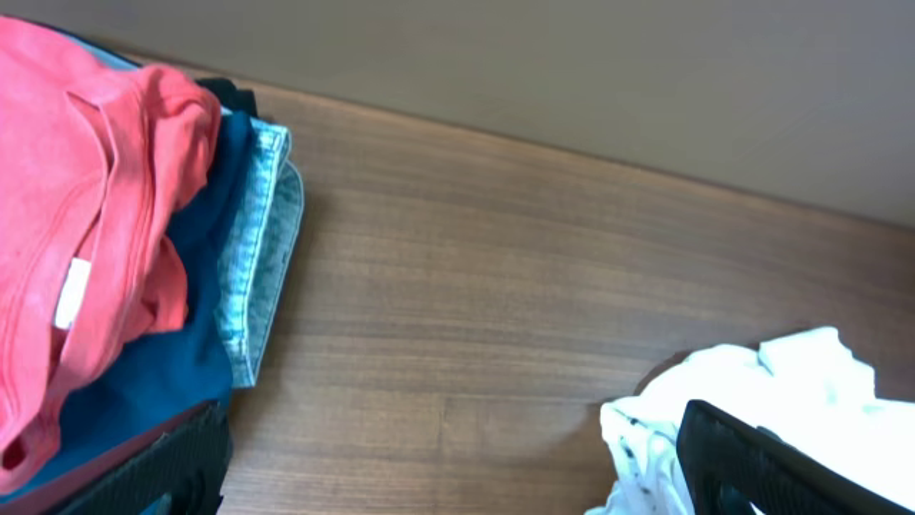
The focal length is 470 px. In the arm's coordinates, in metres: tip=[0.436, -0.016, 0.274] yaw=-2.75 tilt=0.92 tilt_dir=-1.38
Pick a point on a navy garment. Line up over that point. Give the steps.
Navy garment: at (169, 372)
Going straight down, the gripper lands at: (360, 462)
Gap right in the image ≈ -0.119 m
Gap up in the image ≈ 0.044 m
Image right, in the arm's axes = (cos(yaw), sin(yaw)) = (cos(-2.75), sin(-2.75)) = (-0.924, -0.382)
Image up, in the arm's axes = (-sin(yaw), cos(yaw)) = (0.382, -0.924)
Move = gap right * image right + gap up * image up = -0.119 * (-0.924, -0.382) + 0.044 * (0.382, -0.924) = (0.127, 0.005) m
Target = tip + move = (0.436, -0.016) + (0.127, 0.005) = (0.563, -0.011) m
Length of the move = sqrt(0.127^2 + 0.005^2) = 0.127 m
Lined up to begin with (within 0.02 m)? 0.127 >= 0.02, so no
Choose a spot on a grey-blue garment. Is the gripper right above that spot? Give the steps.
Grey-blue garment: at (252, 266)
Going straight down, the gripper lands at: (360, 462)
Gap right in the image ≈ -0.088 m
Gap up in the image ≈ 0.117 m
Image right, in the arm's axes = (cos(yaw), sin(yaw)) = (cos(-2.75), sin(-2.75)) = (-0.924, -0.382)
Image up, in the arm's axes = (-sin(yaw), cos(yaw)) = (0.382, -0.924)
Move = gap right * image right + gap up * image up = -0.088 * (-0.924, -0.382) + 0.117 * (0.382, -0.924) = (0.126, -0.074) m
Target = tip + move = (0.436, -0.016) + (0.126, -0.074) = (0.562, -0.090) m
Length of the move = sqrt(0.126^2 + (-0.074)^2) = 0.146 m
Lined up (within 0.02 m)? 0.146 >= 0.02, so no
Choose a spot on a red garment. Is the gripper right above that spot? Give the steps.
Red garment: at (109, 130)
Going straight down, the gripper lands at: (360, 462)
Gap right in the image ≈ -0.154 m
Gap up in the image ≈ 0.151 m
Image right, in the arm's axes = (cos(yaw), sin(yaw)) = (cos(-2.75), sin(-2.75)) = (-0.924, -0.382)
Image up, in the arm's axes = (-sin(yaw), cos(yaw)) = (0.382, -0.924)
Move = gap right * image right + gap up * image up = -0.154 * (-0.924, -0.382) + 0.151 * (0.382, -0.924) = (0.200, -0.081) m
Target = tip + move = (0.436, -0.016) + (0.200, -0.081) = (0.636, -0.097) m
Length of the move = sqrt(0.200^2 + (-0.081)^2) = 0.216 m
Lined up (within 0.02 m)? 0.216 >= 0.02, so no
